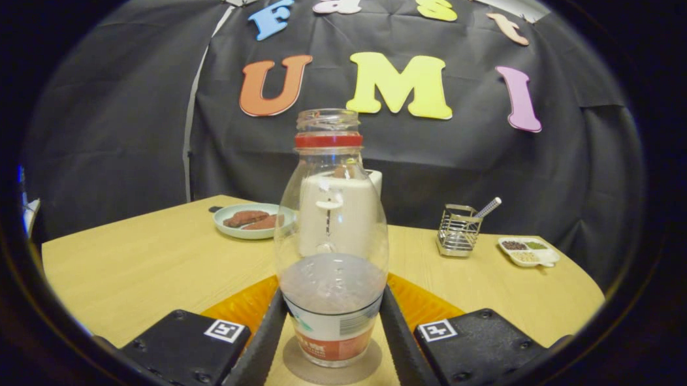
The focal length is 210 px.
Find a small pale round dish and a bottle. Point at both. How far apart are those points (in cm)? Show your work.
Small pale round dish: at (239, 233), depth ≈ 39.1 cm
Bottle: at (333, 245), depth ≈ 8.9 cm
Difference in the image plane ≈ 19.3 cm
Depth difference = 39.1 − 8.9 = 30.2 cm
Distance = √(difference in the image plane² + depth difference²) = √(19.3² + 30.2²) = 35.8 cm
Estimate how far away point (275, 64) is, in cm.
70.2
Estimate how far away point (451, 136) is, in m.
0.544
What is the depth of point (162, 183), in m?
0.782
